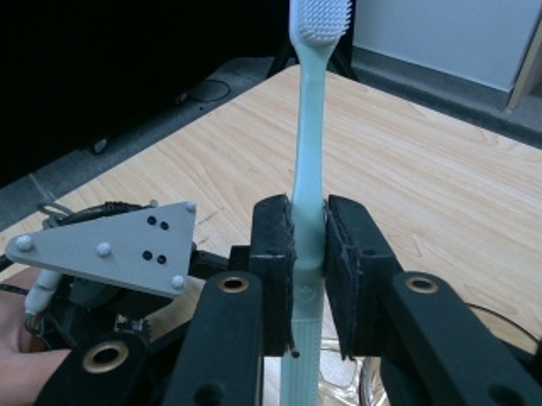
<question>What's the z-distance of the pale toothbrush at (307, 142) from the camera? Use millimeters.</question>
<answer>95</answer>
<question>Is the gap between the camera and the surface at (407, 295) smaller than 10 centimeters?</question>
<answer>yes</answer>
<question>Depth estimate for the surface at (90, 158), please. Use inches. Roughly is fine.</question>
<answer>56</answer>
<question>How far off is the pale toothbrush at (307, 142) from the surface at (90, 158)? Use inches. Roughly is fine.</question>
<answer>59</answer>
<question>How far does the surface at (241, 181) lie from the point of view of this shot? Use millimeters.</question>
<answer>382</answer>
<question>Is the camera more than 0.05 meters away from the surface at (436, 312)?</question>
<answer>yes</answer>
